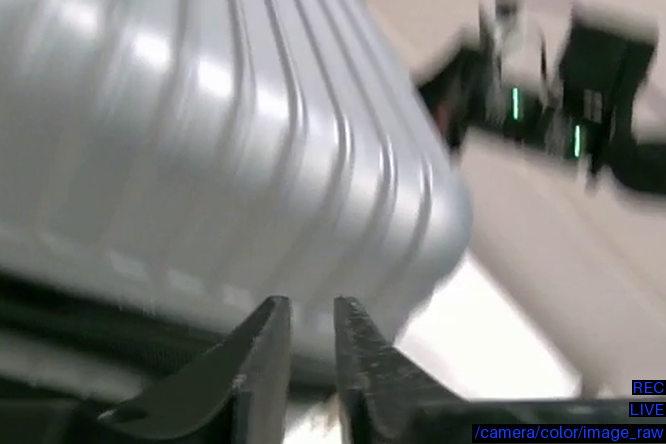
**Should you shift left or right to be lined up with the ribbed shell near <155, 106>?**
left

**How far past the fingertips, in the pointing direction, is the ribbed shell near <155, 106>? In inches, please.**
2.7

